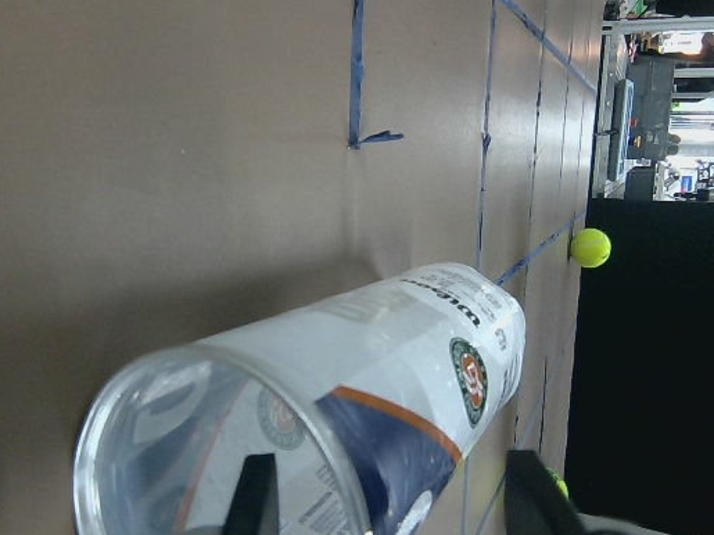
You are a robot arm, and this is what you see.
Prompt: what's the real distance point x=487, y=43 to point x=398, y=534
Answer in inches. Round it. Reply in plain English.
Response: Approximately 16 inches.

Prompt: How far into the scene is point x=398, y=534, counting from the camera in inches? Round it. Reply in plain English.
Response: Looks like 6 inches.

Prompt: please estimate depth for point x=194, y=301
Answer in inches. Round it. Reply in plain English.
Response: It's about 7 inches away.

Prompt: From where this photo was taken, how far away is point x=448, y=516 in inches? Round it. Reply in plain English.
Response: Roughly 20 inches from the viewpoint.

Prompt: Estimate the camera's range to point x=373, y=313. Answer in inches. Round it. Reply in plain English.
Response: Looks like 8 inches.

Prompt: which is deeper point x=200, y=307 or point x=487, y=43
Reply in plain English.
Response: Point x=487, y=43 is the more distant one.

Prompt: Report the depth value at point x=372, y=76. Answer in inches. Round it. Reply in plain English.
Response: That's 11 inches.

